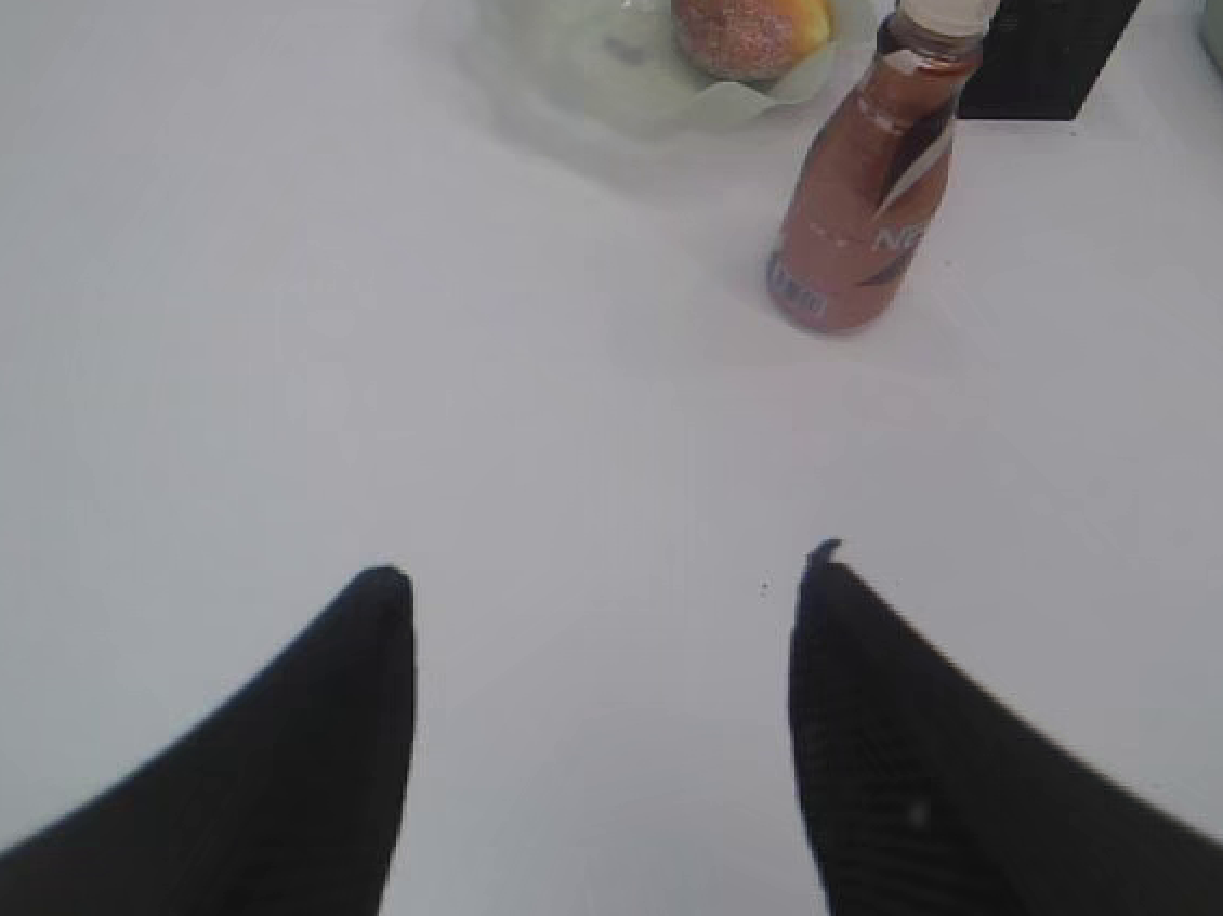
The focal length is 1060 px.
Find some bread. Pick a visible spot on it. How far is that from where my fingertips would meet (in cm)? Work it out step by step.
Where the fingertips would meet: at (604, 641), depth ≈ 12.0 cm
Bread: at (750, 11), depth ≈ 52.3 cm
Ahead = object depth − fingertip depth = 52.3 − 12.0 = 40.3 cm
Right of the fingertips ≈ 7.9 cm
Down from the fingertips ≈ -20.2 cm
Total distance = √(ahead² + right² + down²) = √(40.3² + 7.9² + (-20.2)²) = 45.8 cm
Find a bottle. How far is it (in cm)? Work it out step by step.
Location: (875, 169)
Opposite edges: (833, 114), (949, 161)
Size in pixels = √((949 − 833)² + (161 − 114)²) = 125 px
True size ≈ 4.7 cm
Depth = focal length × true size ÷ size in pixels = 1060 × 4.7 ÷ 125 = 39.9 cm
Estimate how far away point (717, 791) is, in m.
0.344
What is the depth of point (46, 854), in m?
0.067
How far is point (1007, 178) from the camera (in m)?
0.552
